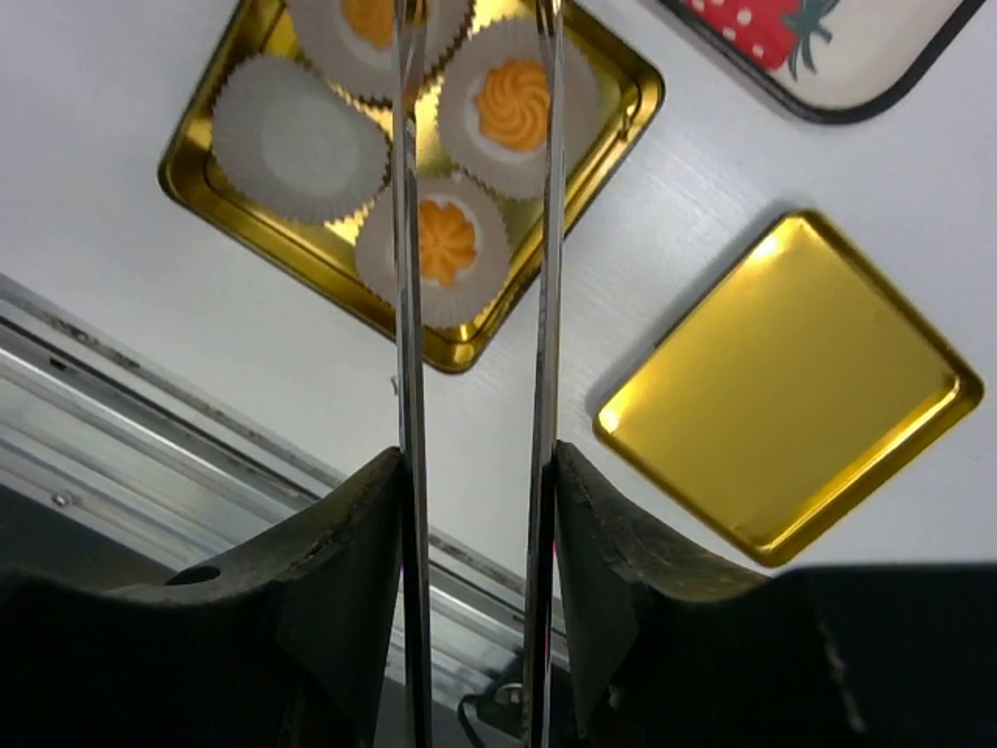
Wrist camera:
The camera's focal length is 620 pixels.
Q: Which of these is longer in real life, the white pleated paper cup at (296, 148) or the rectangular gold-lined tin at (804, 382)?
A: the rectangular gold-lined tin
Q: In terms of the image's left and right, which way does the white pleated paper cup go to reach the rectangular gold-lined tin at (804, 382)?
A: right
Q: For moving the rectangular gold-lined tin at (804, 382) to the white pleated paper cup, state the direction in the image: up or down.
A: up
